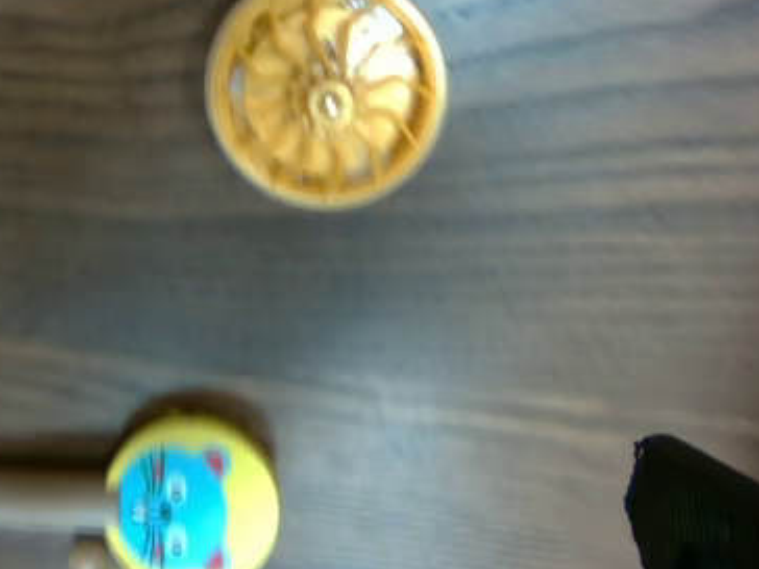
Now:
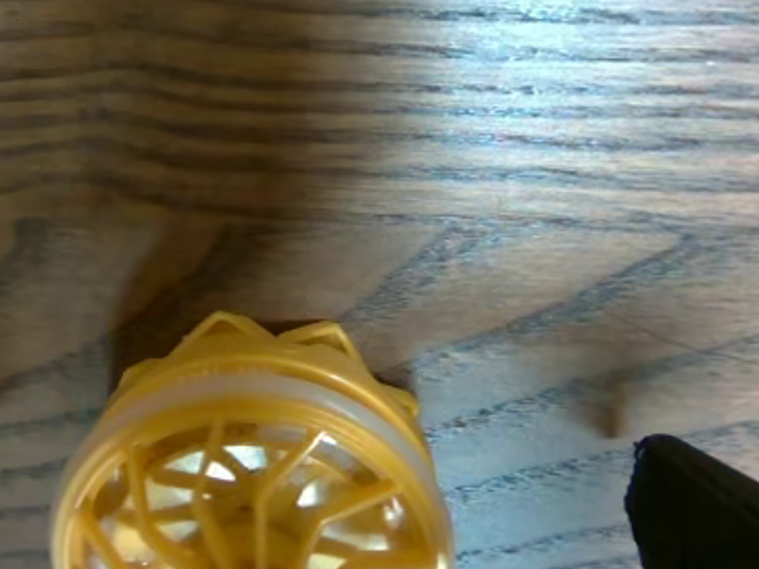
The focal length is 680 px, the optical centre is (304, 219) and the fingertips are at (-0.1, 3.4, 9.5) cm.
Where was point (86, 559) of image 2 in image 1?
[231, 77]
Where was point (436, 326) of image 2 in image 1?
out of view
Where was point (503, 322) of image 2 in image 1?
out of view
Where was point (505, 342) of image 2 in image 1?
[485, 13]
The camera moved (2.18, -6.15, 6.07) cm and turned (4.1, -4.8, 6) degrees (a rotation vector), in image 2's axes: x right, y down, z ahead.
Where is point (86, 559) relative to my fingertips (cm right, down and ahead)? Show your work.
Same point in image 1: (231, 77)
Lens distortion: small
Without the rotation = (231, 77) rotated by (-4.1, 4.8, -6) degrees = (277, 133)
Parallax in y = 133 − 559 = -426 px
Pixels from centre = 133 − 219 = -86 px
Depth = (focal length × move down − pixels from centre × move ahead) / parallax = (680 × (-6.15) − (-86) × 6.07) / (-426) = (-4182 − (-522.02)) / (-426) = -3659.98 / (-426) = 8.6 cm
Right of the camera = (x − centre x) × depth / focal length = (86 − 304) × 8.6 / 680 = -2.8 cm
Down from the camera = (y − centre y) × depth / focal length = (559 − 219) × 8.6 / 680 = 4.3 cm
Offset = (right, down, depth) − fingertips = (-2.8, 4.3, 8.6) − (-0.1, 3.4, 9.5) = (-2.7, 0.9, -0.9) cm
Would the fingertips close on that exact spot? maybe
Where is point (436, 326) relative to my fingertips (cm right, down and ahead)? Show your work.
Same point in image 1: out of view, so can't triangulate
Depth by eye ≈ 10.1 cm
Right of the camera = (x − centre x) × depth / focal length = (436 − 304) × 10.1 / 680 = 2.0 cm
Down from the camera = (y − centre y) × depth / focal length = (326 − 219) × 10.1 / 680 = 1.6 cm
Offset = (right, down, depth) − fingertips = (2.0, 1.6, 10.1) − (-0.1, 3.4, 9.5) = (2.1, -1.8, 0.6) cm
Would the fingertips close on that exact spot? maybe
